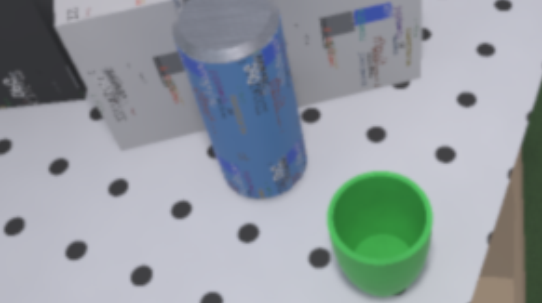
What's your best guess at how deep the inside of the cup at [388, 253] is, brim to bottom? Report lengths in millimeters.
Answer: 52
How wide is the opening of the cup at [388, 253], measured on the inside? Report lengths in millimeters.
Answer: 47
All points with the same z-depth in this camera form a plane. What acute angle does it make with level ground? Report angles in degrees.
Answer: 35
